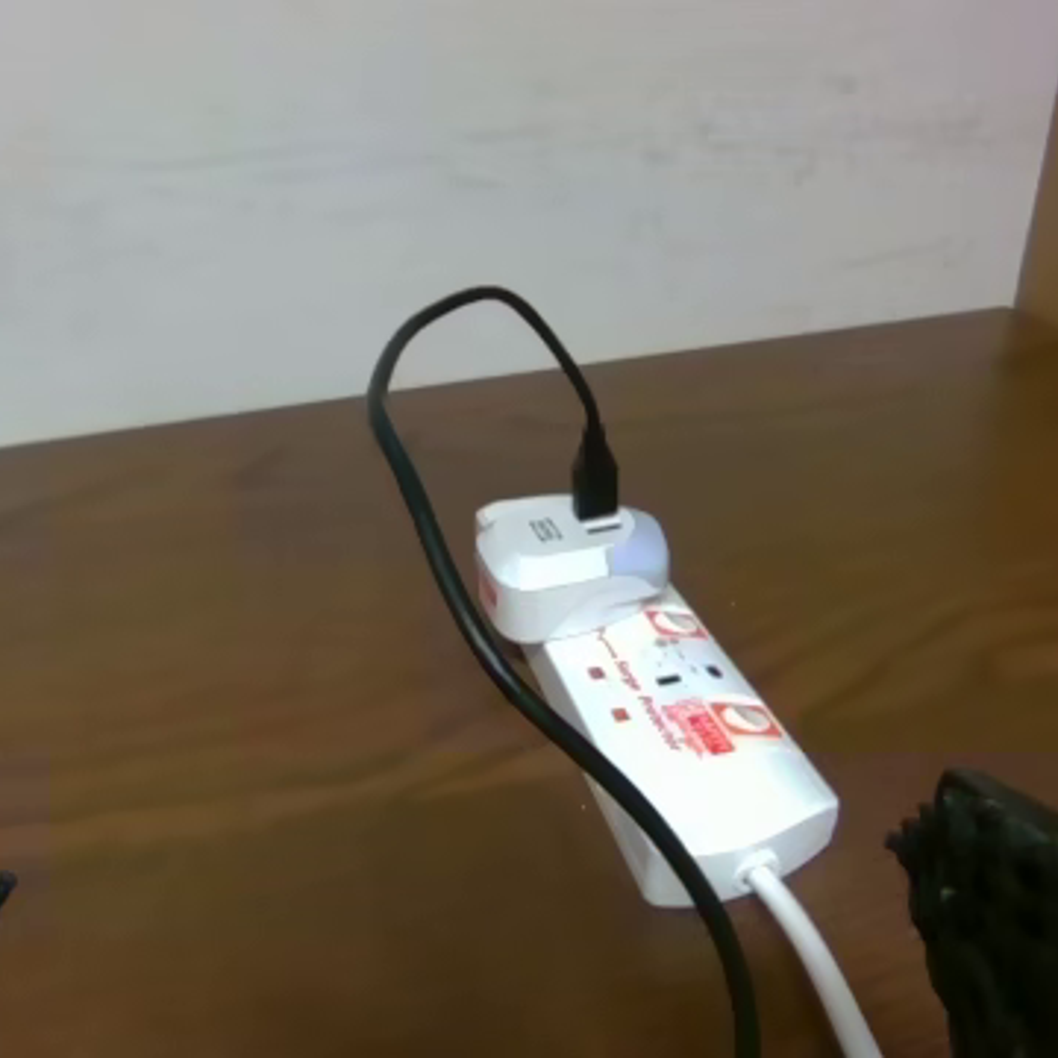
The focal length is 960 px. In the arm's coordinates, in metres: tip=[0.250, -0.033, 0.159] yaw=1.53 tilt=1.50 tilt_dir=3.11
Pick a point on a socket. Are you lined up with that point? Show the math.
Socket: at (665, 706)
Going straight down, the gripper lands: below the picture
Error right in the picture ≈ 0.069 m
Error up in the picture ≈ 0.183 m
Picture right, in the arm's axes = (cos(yaw), sin(yaw)) = (cos(1.53), sin(1.53)) = (0.041, 0.999)
Picture up, in the arm's axes = (-sin(yaw), cos(yaw)) = (-0.999, 0.041)
Move = error right × picture right + error up × picture up = 0.069 × (0.041, 0.999) + 0.183 × (-0.999, 0.041) = (-0.180, 0.076) m
Goal = tip + move = (0.250, -0.033) + (-0.180, 0.076) = (0.070, 0.043) m
Distance to move = √((-0.180)² + 0.076²) = 0.195 m
Lined up (within 0.02 m)? 0.195 ≥ 0.02, so no
